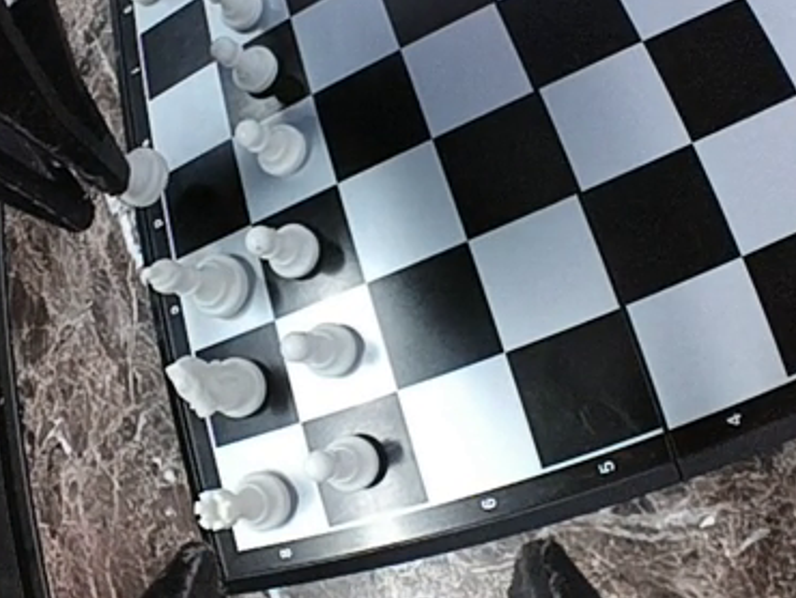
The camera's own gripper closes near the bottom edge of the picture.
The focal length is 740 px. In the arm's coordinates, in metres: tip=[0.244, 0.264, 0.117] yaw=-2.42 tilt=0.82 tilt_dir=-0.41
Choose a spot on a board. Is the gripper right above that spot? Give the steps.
Board: pixel (678, 104)
Spot straight below the gripper: (519, 499)
Gap right in the picture ≈ 0.048 m
Gap up in the picture ≈ 0.097 m
Picture right, in the arm's axes = (cos(yaw), sin(yaw)) = (cos(-2.42), sin(-2.42)) = (-0.751, -0.661)
Picture up, in the arm's axes = (-sin(yaw), cos(yaw)) = (0.661, -0.751)
Move = gap right × picture right + gap up × picture up = 0.048 × (-0.751, -0.661) + 0.097 × (0.661, -0.751) = (0.028, -0.105) m
Goal = tip + move = (0.244, 0.264) + (0.028, -0.105) = (0.272, 0.159) m
Distance to move = √(0.028² + (-0.105)²) = 0.109 m
Lined up (within 0.02 m)? 0.109 ≥ 0.02, so no
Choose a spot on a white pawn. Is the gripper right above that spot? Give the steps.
White pawn: pixel (291, 250)
Spot straight below the gripper: (519, 499)
Gap right in the picture ≈ -0.063 m
Gap up in the picture ≈ 0.069 m
Picture right, in the arm's axes = (cos(yaw), sin(yaw)) = (cos(-2.42), sin(-2.42)) = (-0.751, -0.661)
Picture up, in the arm's axes = (-sin(yaw), cos(yaw)) = (0.661, -0.751)
Move = gap right × picture right + gap up × picture up = -0.063 × (-0.751, -0.661) + 0.069 × (0.661, -0.751) = (0.093, -0.010) m
Goal = tip + move = (0.244, 0.264) + (0.093, -0.010) = (0.337, 0.254) m
Distance to move = √(0.093² + (-0.010)²) = 0.094 m
Lined up (within 0.02 m)? 0.094 ≥ 0.02, so no
